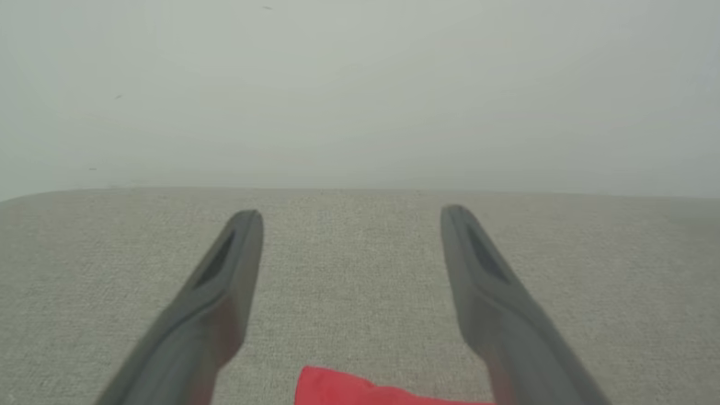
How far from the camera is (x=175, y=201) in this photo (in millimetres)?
473

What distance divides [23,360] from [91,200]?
22.6 centimetres

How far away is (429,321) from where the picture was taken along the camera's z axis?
1.029 feet

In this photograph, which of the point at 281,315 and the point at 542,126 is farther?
the point at 542,126

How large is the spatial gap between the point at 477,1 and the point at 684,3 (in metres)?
0.275

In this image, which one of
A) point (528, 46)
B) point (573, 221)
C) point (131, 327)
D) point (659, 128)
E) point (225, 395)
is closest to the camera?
point (225, 395)

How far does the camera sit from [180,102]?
62.8 centimetres

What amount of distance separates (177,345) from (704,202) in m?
0.588

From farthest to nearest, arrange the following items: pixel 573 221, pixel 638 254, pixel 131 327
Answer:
pixel 573 221
pixel 638 254
pixel 131 327

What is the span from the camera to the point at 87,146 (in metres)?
0.671

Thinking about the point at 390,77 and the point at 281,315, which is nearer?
the point at 281,315

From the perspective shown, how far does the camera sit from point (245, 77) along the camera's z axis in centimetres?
60.6

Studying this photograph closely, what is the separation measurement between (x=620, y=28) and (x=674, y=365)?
46.4 centimetres

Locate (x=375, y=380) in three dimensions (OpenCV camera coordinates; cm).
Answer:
(1.0, 10.6, 27.3)

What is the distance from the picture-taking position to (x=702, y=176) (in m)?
0.688

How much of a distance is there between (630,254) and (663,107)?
1.198 feet

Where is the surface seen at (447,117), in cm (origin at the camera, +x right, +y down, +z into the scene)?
(12.3, -12.0, 62.8)

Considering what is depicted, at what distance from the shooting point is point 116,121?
0.647 metres

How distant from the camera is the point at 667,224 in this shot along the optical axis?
1.436ft

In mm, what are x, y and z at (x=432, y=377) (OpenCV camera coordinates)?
(44, 106, 276)

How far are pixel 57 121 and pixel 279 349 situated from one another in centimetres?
56.4

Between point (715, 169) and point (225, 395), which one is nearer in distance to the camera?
point (225, 395)

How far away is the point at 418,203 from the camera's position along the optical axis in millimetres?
468
